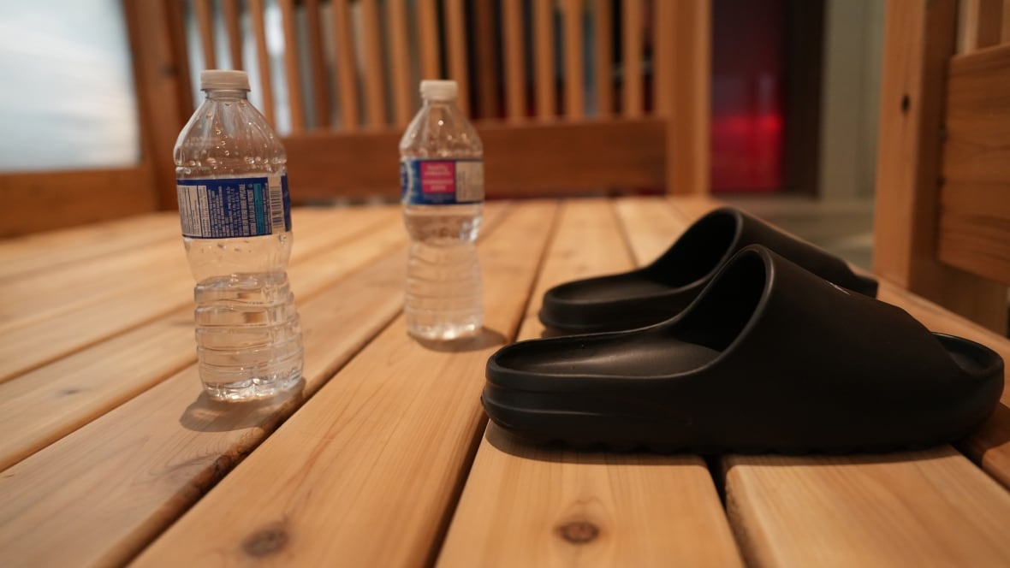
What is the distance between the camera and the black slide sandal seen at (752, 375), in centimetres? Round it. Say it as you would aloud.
fifty-three centimetres

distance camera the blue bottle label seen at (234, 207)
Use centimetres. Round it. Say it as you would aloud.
sixty centimetres

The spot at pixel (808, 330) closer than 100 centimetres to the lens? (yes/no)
yes

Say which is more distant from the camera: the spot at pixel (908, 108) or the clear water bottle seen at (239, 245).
the spot at pixel (908, 108)

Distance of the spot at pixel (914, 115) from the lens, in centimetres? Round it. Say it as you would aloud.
eighty-seven centimetres

